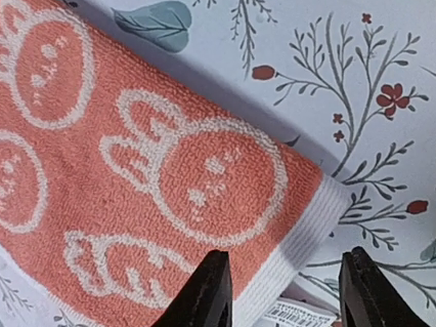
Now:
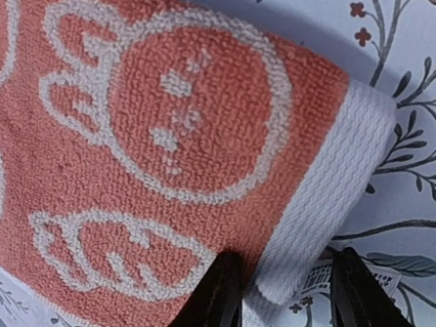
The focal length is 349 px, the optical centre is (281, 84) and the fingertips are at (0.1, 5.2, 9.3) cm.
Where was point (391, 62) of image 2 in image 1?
[354, 153]
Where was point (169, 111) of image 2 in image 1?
[206, 181]
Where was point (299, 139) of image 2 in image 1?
[289, 210]
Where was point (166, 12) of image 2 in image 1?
[214, 118]
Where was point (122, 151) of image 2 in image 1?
[162, 199]
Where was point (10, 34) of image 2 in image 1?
[81, 97]
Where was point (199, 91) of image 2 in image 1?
[228, 172]
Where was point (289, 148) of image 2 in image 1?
[281, 214]
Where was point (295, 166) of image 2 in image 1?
[284, 226]
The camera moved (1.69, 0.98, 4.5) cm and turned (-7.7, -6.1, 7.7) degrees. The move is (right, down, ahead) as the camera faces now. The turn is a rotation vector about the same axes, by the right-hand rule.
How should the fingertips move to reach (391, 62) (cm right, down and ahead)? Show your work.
In image 1: (354, 153)
Lens distortion: too large to triangulate
Depth: about 8.4 cm
Right of the camera: about 2.8 cm
Down from the camera: about -0.6 cm
Offset = (right, down, depth) - fingertips = (2.8, -0.6, 8.4) - (0.1, 5.2, 9.3) = (2.7, -5.8, -0.9) cm
Between the fingers? no
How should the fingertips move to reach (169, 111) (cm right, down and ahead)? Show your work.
In image 1: (206, 181)
Lens distortion: small
With the camera's turn undone = (206, 181) rotated by (7.7, 6.1, -7.7) degrees = (256, 137)
Parallax in x = 256 - 169 = 87 px
Pixels from centre = 256 - 281 = -25 px
Depth = (focal length * move right - pixels from centre * move ahead) / parallax = (349 * 1.69 - (-25) * 4.5) / 87 = (589.81 - (-112.5)) / 87 = 702.31 / 87 = 8.1 cm
Right of the camera = (x - centre x) * depth / focal length = (169 - 281) * 8.1 / 349 = -2.6 cm
Down from the camera = (y - centre y) * depth / focal length = (111 - 84) * 8.1 / 349 = 0.6 cm
Offset = (right, down, depth) - fingertips = (-2.6, 0.6, 8.1) - (0.1, 5.2, 9.3) = (-2.7, -4.6, -1.2) cm
Between the fingers? no
